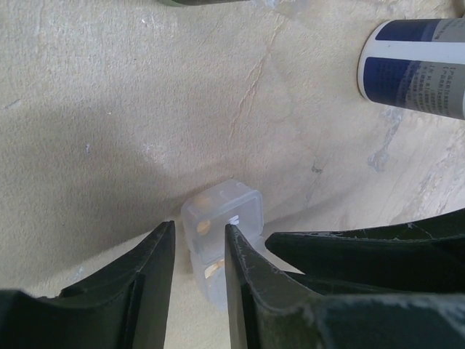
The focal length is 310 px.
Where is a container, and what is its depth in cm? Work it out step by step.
Location: (438, 65)
Endpoints: (438, 19), (438, 114)
Apparent span = 114 − 19 = 95 px
Physical span ≈ 5.0 cm
Depth = focal length × physical span ÷ apparent span = 310 × 5.0 ÷ 95 = 16.3 cm
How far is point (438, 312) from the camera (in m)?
0.033
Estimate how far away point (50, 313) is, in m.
0.041
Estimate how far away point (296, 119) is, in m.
0.183
